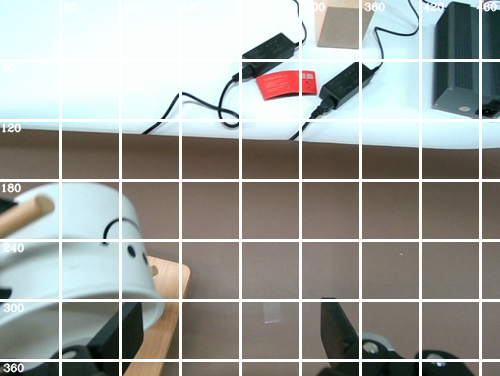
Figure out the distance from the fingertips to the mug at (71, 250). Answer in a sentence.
The straight-line distance between the gripper tips and the mug at (71, 250) is 3.6 inches.

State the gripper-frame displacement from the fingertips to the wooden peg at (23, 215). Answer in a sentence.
The move that takes the tool tip to the wooden peg at (23, 215), in its own frame, is 3.5 inches left, 2.2 inches up and 1.2 inches back.

